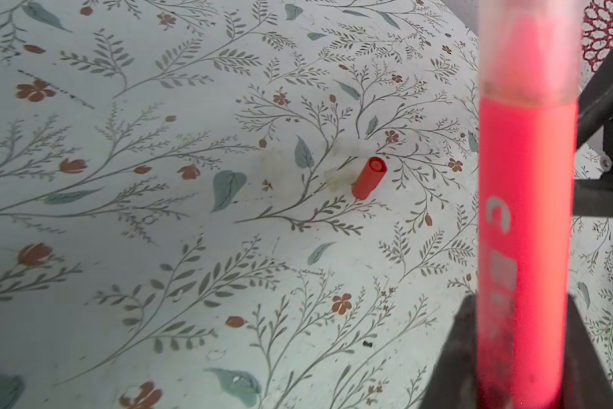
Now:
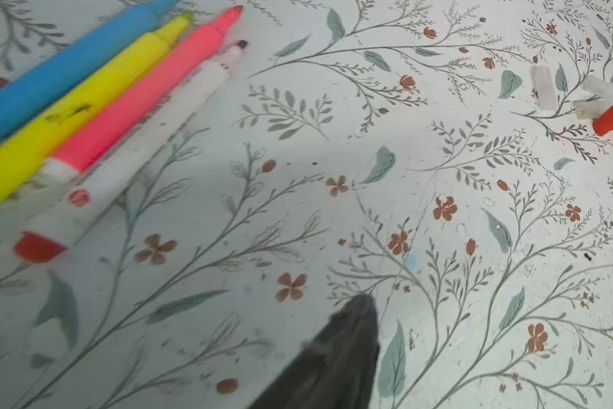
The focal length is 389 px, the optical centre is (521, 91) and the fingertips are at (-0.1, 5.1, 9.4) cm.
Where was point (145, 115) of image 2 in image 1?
out of view
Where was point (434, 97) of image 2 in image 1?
[94, 256]
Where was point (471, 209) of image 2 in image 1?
[187, 381]
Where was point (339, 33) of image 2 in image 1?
out of view
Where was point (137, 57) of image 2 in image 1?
out of view
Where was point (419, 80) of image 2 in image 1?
[59, 242]
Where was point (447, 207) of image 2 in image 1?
[142, 400]
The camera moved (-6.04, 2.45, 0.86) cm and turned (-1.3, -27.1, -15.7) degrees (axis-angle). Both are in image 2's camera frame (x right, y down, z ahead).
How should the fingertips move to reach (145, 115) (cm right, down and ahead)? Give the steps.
In image 1: out of view, so can't triangulate
Depth by eye ≈ 20.2 cm
Right of the camera = (x − centre x) × depth ÷ focal length = (145 − 521) × 20.2 ÷ 389 = -19.5 cm
Down from the camera = (y − centre y) × depth ÷ focal length = (115 − 91) × 20.2 ÷ 389 = 1.2 cm
From the fingertips = (right, down, depth) − fingertips = (-19.5, 1.2, 20.2) − (-0.1, 5.1, 9.4) = (-19.4, -3.9, 10.8) cm
Would closing now pinch that exact spot? no
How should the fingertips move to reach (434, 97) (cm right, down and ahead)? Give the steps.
In image 1: (94, 256)
Lens distortion: small
Corrected for the turn = (94, 256) rotated by (1.3, 27.1, 15.7) degrees = (358, 134)
Parallax in x = 358 − 434 = -76 px
Pixels from centre = 358 − 521 = -163 px
Depth = (focal length × move right − pixels from centre × move ahead) ÷ parallax = (389 × (-6.04) − (-163) × 0.86) ÷ (-76) = (-2349.56 − (-140.18)) ÷ (-76) = -2209.38 ÷ (-76) = 29.1 cm
Right of the camera = (x − centre x) × depth ÷ focal length = (434 − 521) × 29.1 ÷ 389 = -6.5 cm
Down from the camera = (y − centre y) × depth ÷ focal length = (97 − 91) × 29.1 ÷ 389 = 0.4 cm
From the fingertips = (right, down, depth) − fingertips = (-6.5, 0.4, 29.1) − (-0.1, 5.1, 9.4) = (-6.4, -4.7, 19.7) cm
Would closing now pinch that exact spot? no
